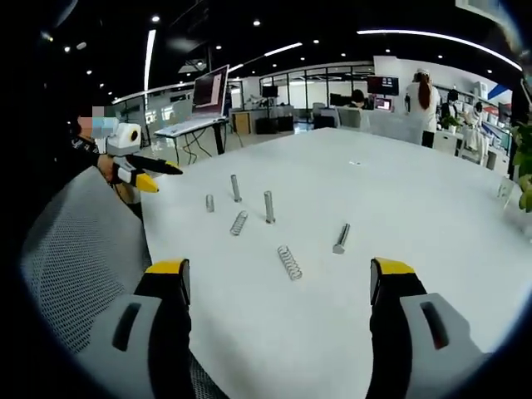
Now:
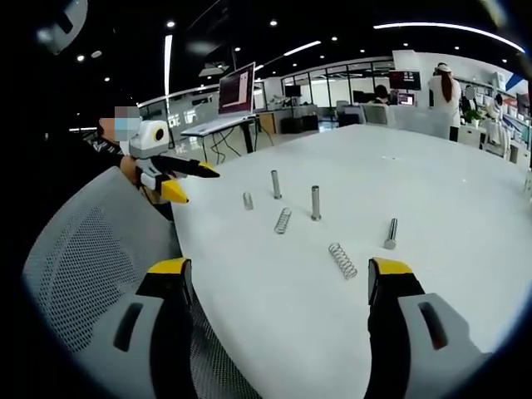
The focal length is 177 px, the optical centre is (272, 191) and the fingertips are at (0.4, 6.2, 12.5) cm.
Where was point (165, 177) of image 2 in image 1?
[139, 171]
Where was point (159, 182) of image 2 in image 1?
[134, 175]
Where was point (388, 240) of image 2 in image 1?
[337, 245]
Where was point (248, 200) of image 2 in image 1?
[210, 203]
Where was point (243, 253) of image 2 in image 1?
[201, 252]
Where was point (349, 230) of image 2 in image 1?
[301, 234]
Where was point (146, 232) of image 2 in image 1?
[121, 230]
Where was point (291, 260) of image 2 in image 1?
[242, 261]
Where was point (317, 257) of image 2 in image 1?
[267, 259]
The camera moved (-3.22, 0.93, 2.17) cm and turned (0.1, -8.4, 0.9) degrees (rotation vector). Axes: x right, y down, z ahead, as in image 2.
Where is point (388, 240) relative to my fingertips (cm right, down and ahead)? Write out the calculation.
Match in image 1: (337, 245)
Lens distortion: too large to triangulate
Depth by eye ≈ 20.4 cm
Right of the camera ≈ 16.5 cm
Down from the camera ≈ 7.0 cm
Offset = (right, down, depth) - fingertips = (16.5, 7.0, 20.4) - (0.4, 6.2, 12.5) = (16.1, 0.8, 7.9) cm
Between the fingers? no
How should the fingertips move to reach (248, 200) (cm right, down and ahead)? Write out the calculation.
Match in image 1: (210, 203)
Lens distortion: too large to triangulate
Depth by eye ≈ 38.0 cm
Right of the camera ≈ -5.1 cm
Down from the camera ≈ 2.1 cm
Offset = (right, down, depth) - fingertips = (-5.1, 2.1, 38.0) - (0.4, 6.2, 12.5) = (-5.5, -4.1, 25.5) cm
Between the fingers? no
